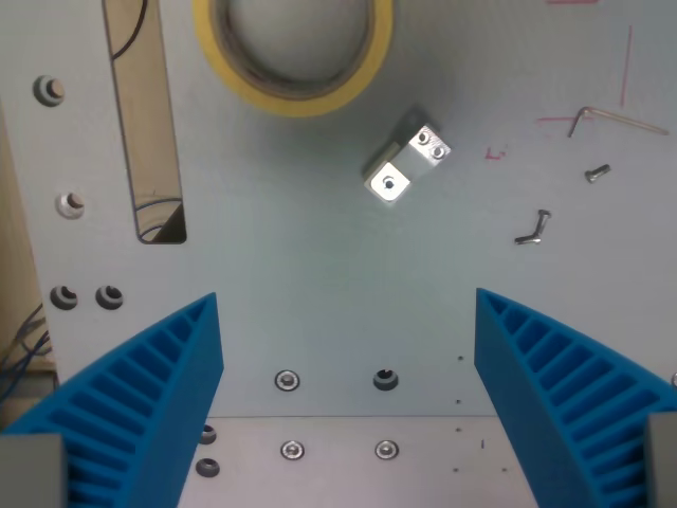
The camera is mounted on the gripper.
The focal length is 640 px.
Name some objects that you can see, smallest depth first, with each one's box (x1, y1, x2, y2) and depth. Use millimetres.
1. yellow tape roll: [193, 0, 394, 117]; 323 mm
2. silver metal bracket: [365, 125, 452, 203]; 373 mm
3. small metal screw: [584, 164, 611, 183]; 397 mm
4. small metal screw: [514, 210, 552, 246]; 414 mm
5. small metal screw: [275, 370, 299, 392]; 457 mm
6. small metal screw: [280, 440, 305, 460]; 479 mm
7. small metal screw: [374, 440, 399, 460]; 480 mm

